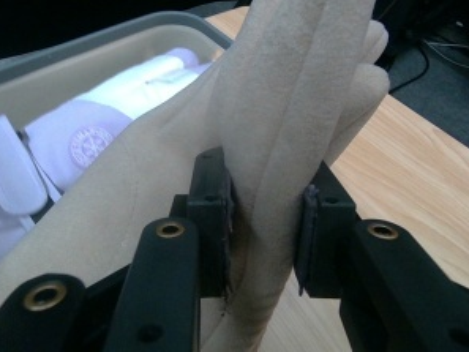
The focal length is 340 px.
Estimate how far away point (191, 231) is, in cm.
7.0
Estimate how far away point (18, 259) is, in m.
0.103
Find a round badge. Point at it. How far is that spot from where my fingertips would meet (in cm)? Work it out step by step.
Where the fingertips would meet: pixel (249, 188), depth ≈ 11.2 cm
Round badge: pixel (90, 139), depth ≈ 22.1 cm
Forward = object depth − fingertip depth = 22.1 − 11.2 = 10.9 cm
Right of the fingertips ≈ -9.3 cm
Down from the fingertips ≈ -2.4 cm
Total distance = √(forward² + right² + down²) = √(10.9² + (-9.3)² + (-2.4)²) = 14.5 cm
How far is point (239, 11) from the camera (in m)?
0.501
